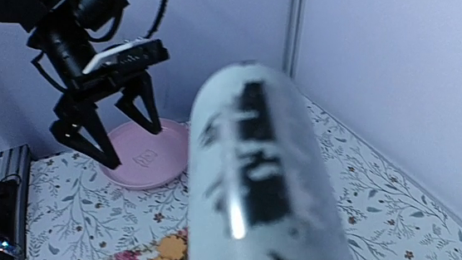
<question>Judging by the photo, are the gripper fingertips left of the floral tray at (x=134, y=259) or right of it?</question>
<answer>right</answer>
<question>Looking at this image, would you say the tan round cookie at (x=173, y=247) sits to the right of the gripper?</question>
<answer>no</answer>
